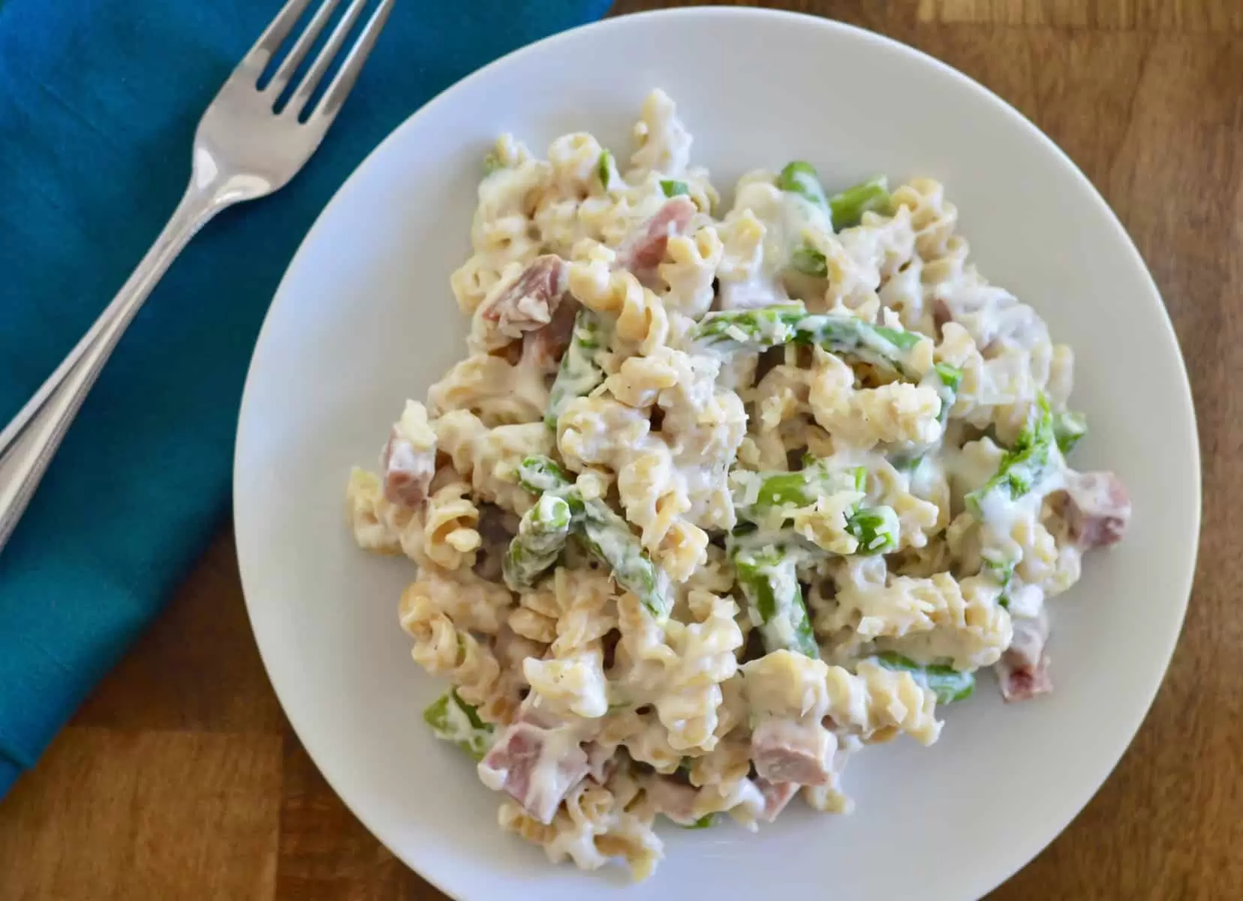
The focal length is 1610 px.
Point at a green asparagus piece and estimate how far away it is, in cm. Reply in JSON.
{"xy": [808, 333], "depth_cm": 34.9}
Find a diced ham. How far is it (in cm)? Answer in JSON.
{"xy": [534, 767], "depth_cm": 35.0}
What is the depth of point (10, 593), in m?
0.385
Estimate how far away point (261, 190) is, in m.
0.391
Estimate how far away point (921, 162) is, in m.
0.378
